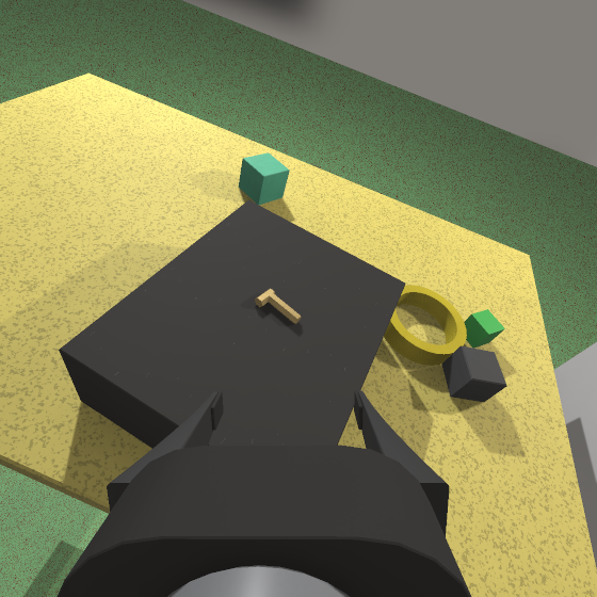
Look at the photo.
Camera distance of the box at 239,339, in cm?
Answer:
27.4 cm
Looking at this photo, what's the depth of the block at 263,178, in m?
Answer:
0.487 m
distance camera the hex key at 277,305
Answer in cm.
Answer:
29.7 cm
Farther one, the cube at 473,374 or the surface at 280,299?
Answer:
The cube at 473,374
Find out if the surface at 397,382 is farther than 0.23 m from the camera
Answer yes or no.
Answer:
Yes
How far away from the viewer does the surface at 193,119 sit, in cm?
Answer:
63.2 cm
